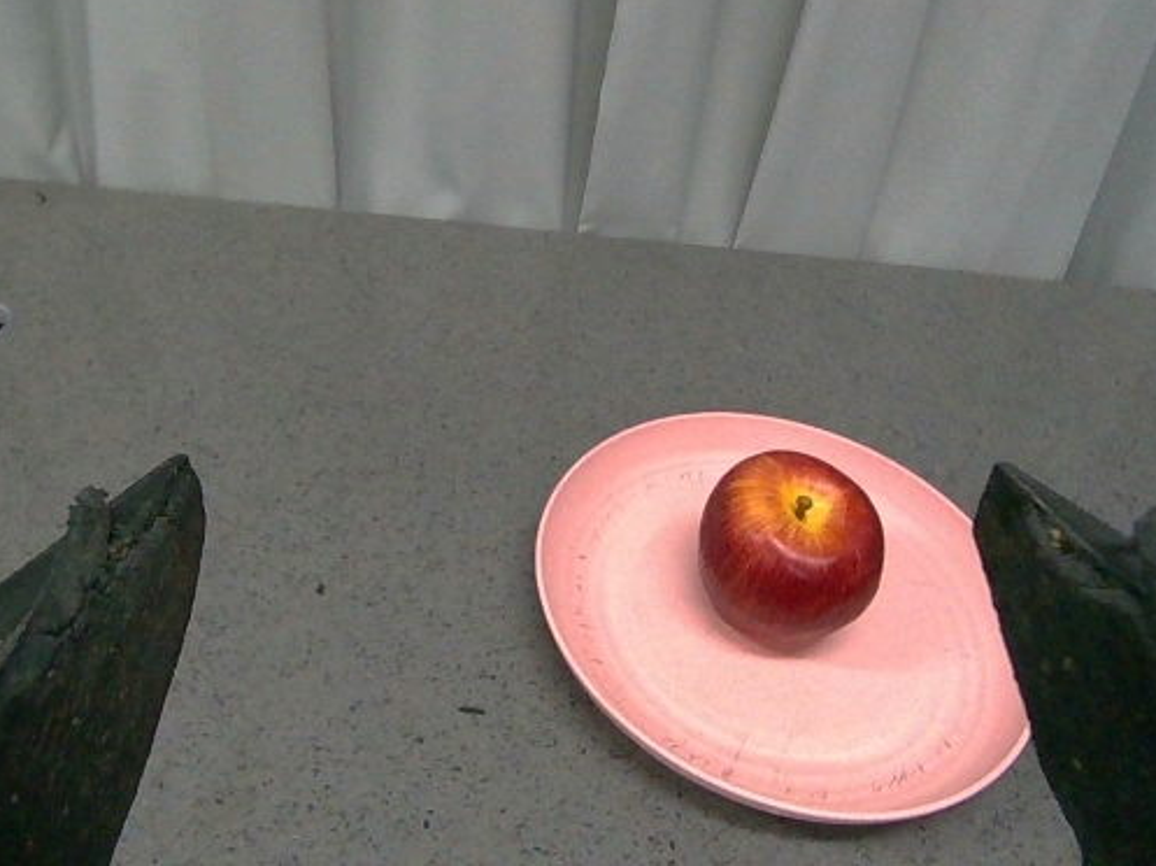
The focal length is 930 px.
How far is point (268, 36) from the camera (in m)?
0.693
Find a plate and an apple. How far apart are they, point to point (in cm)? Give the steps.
Plate: at (882, 725), depth: about 39.0 cm
Apple: at (789, 527), depth: about 38.8 cm
Difference across the image: about 9.4 cm
Depth difference = 39.0 - 38.8 = 0.2 cm
Straight-line distance = sqrt(difference across the image^2 + depth difference^2) = sqrt(9.4^2 + 0.2^2) = 9.4 cm
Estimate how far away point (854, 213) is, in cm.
71.8
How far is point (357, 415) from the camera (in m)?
0.549
